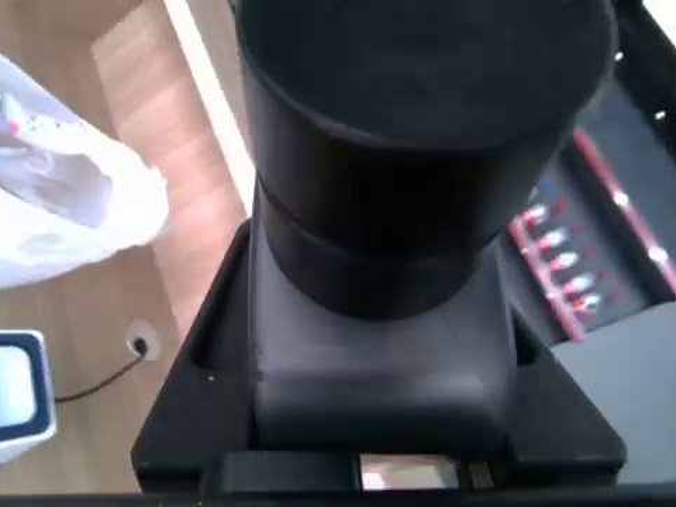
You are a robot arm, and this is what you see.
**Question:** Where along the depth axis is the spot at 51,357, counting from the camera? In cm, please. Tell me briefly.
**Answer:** The camera is separated from the spot at 51,357 by 43.6 cm.

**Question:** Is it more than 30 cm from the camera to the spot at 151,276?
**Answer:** yes

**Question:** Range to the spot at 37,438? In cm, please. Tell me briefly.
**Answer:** From where the picture was taken, the spot at 37,438 is about 35.8 cm away.

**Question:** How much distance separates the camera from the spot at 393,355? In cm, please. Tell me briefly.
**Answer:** The range from the camera to the spot at 393,355 is 6.8 cm.

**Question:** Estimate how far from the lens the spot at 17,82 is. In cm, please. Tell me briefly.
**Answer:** The distance from the camera to the spot at 17,82 is 44.1 cm.

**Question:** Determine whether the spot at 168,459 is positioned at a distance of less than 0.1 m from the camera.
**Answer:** yes

